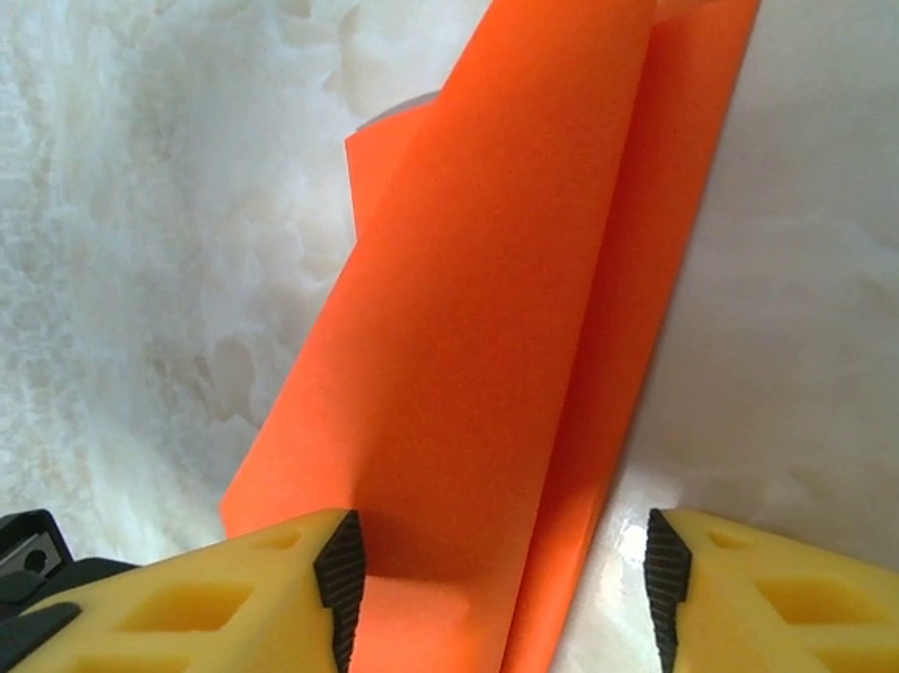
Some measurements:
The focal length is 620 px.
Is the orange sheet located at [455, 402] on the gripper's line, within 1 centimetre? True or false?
False.
